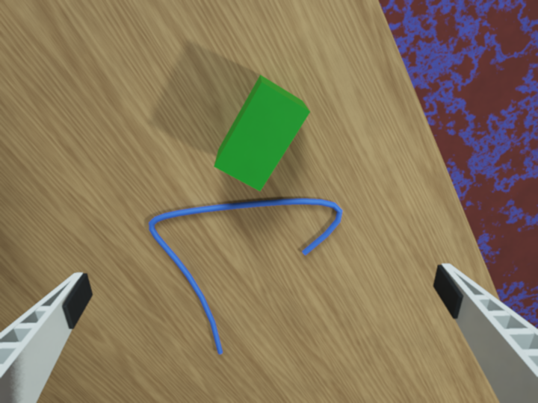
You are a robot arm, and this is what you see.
tool-frame move to the spot at pixel [167, 104]: 7.8 centimeters to the left, then 0.4 centimeters up, then 23.1 centimeters forward
Euclidean distance to the spot at pixel [309, 124] from fingertips: 23.6 centimeters
the spot at pixel [322, 233] side relative to gripper (left/right): Right
the block at [261, 133] approach depth from the fingertips: 18.3 centimeters
